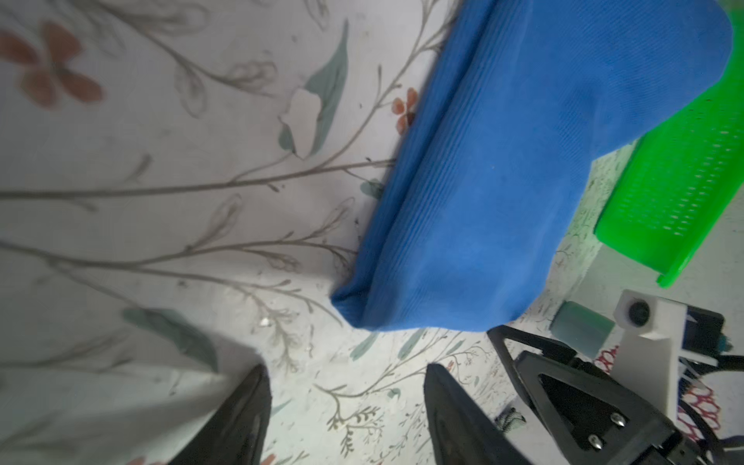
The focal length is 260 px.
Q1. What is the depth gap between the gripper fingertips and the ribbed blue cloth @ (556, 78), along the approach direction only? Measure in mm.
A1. 66 mm or so.

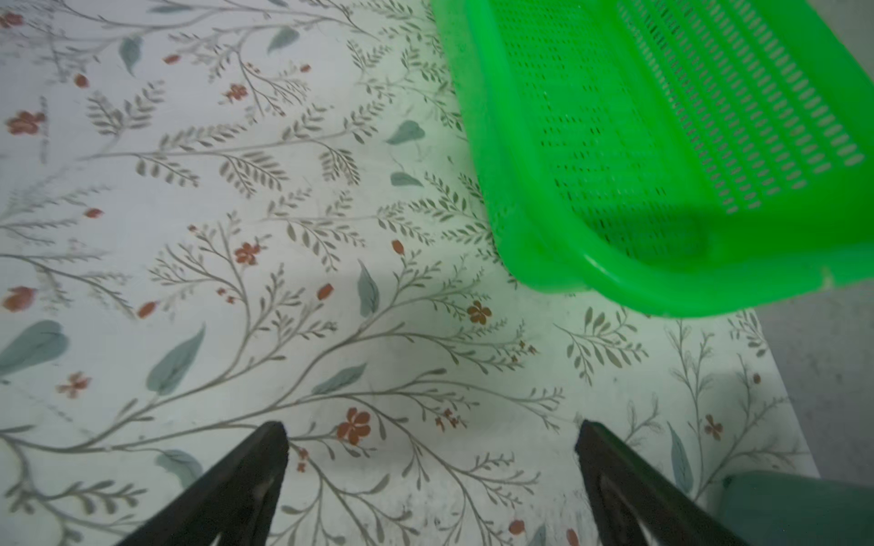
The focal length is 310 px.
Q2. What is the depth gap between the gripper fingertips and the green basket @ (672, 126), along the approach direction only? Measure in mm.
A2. 237 mm or so.

